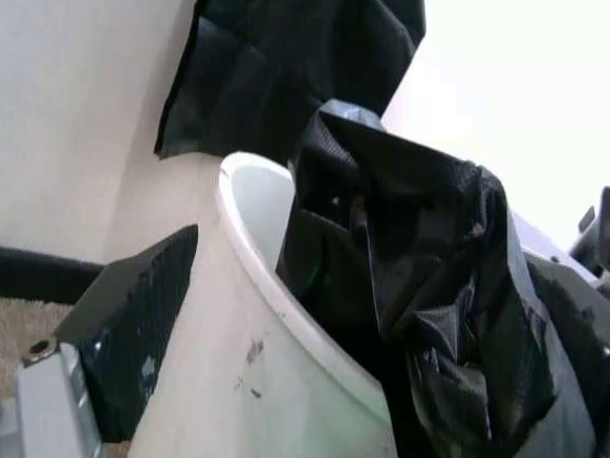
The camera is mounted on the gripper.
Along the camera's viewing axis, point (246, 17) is 347 mm out.
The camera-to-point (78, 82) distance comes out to 338 mm.
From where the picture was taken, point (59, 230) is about 391 mm away.
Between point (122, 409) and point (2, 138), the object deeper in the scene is point (2, 138).
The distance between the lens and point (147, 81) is 374 mm.
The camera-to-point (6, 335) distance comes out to 361 mm.
